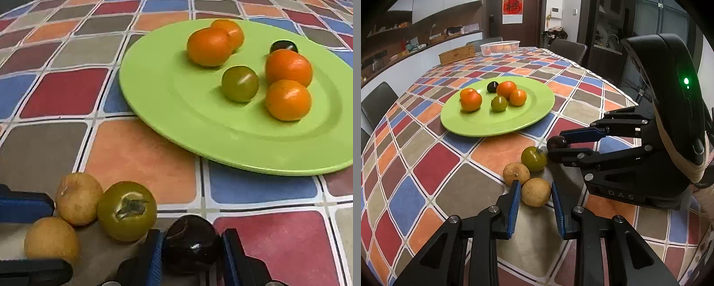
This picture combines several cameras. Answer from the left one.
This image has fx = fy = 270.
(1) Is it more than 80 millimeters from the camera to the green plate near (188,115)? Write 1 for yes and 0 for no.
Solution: 1
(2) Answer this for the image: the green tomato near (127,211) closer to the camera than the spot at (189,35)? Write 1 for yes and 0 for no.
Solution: 1
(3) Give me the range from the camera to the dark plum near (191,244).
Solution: 10.7 centimeters
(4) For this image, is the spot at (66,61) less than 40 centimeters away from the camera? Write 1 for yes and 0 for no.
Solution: 1
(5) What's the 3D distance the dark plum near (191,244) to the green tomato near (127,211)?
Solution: 3.2 centimeters
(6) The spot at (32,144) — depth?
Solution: 17.5 centimeters
